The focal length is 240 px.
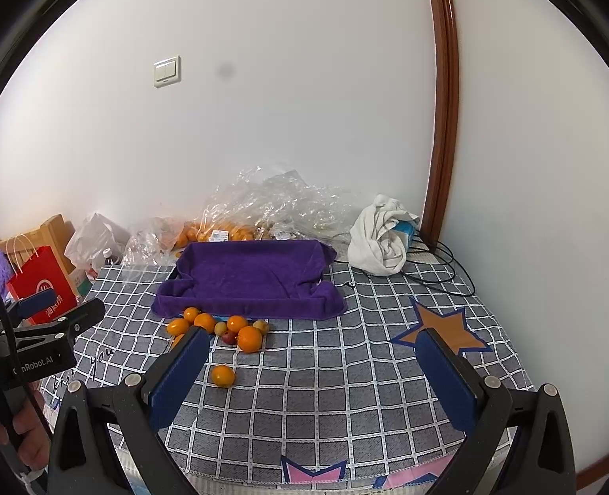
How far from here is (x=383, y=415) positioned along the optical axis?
25.4 cm

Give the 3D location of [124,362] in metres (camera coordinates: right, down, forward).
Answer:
(-0.323, 0.198, 0.307)

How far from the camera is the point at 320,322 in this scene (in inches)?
16.34

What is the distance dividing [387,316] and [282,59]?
68.2 cm

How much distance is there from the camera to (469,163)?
1.710ft

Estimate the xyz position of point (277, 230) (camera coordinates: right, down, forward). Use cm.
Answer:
(-7.0, -4.4, 63.1)

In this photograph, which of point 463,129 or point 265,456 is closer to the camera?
point 265,456

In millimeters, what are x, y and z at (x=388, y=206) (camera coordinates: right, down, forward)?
(220, -108, 610)

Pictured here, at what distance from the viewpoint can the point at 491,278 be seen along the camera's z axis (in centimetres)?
45.4

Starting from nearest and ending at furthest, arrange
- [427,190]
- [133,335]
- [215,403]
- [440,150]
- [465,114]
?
[215,403], [133,335], [465,114], [440,150], [427,190]

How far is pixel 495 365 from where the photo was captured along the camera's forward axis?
0.291m

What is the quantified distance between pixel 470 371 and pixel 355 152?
26.66 inches

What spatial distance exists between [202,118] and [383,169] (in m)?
0.553

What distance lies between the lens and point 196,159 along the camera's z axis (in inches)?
25.24

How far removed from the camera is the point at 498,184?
1.366 ft

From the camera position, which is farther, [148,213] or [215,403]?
[148,213]

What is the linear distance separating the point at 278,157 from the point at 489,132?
0.574 metres

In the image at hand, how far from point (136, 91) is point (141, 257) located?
1.715ft

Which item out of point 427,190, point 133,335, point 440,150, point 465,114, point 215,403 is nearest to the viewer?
point 215,403

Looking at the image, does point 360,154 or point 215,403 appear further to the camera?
point 360,154

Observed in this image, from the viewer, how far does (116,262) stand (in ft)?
1.952

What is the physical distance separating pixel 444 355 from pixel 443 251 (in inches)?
26.15

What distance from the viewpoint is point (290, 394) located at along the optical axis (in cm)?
29.2
